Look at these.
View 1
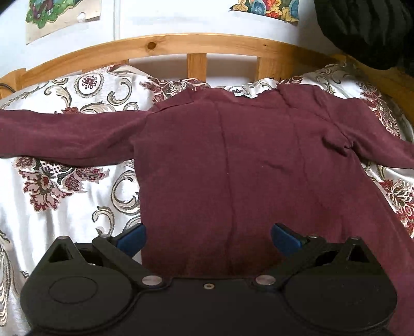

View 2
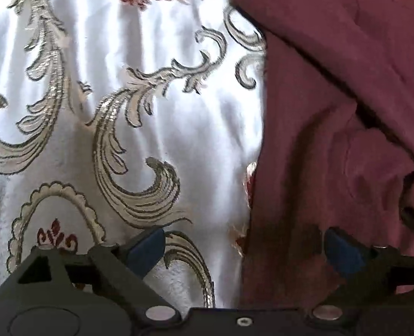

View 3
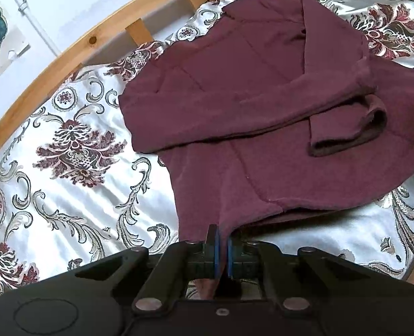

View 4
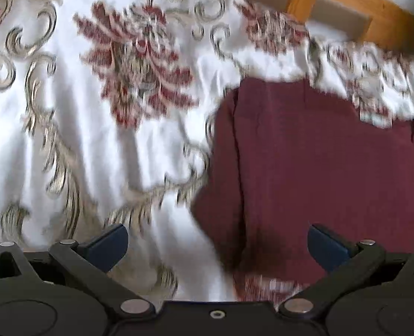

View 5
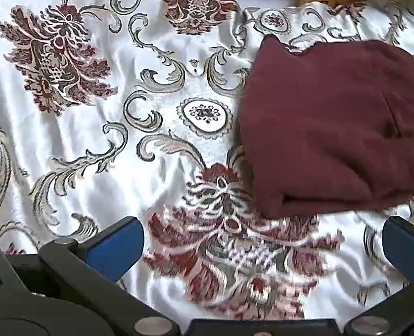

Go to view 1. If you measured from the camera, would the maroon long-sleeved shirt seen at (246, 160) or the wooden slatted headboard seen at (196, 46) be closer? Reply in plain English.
I'd say the maroon long-sleeved shirt.
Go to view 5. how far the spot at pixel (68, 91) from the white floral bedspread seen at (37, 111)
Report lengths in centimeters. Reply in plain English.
Approximately 6.0 cm.
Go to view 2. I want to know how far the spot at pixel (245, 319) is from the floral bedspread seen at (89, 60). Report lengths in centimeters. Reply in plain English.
Around 17.7 cm, point to point.
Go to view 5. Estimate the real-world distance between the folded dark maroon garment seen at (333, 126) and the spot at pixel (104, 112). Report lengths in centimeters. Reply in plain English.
About 25.6 cm.
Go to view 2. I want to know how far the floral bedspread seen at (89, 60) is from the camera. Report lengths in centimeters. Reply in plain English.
The depth is 17.1 cm.
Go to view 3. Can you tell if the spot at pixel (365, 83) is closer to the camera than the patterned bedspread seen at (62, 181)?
Yes.
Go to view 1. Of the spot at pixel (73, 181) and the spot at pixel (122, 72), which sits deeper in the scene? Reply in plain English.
the spot at pixel (122, 72)
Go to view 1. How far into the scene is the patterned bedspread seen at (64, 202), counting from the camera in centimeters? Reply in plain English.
Looks like 18.3 cm.
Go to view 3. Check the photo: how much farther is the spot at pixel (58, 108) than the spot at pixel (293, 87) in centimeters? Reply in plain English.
I'd say 18.3 cm.
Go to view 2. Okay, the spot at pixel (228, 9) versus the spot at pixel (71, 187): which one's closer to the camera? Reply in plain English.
The spot at pixel (71, 187) sits closer.
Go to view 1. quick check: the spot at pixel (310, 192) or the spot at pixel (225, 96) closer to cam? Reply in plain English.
The spot at pixel (310, 192) is nearer the lens.
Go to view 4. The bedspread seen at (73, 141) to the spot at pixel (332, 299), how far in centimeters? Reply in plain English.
Somewhere around 21.4 cm.
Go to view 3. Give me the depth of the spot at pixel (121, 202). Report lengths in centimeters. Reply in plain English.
Somewhere near 33.4 cm.
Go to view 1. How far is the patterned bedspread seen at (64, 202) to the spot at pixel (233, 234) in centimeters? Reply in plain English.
About 19.6 cm, straight-line.
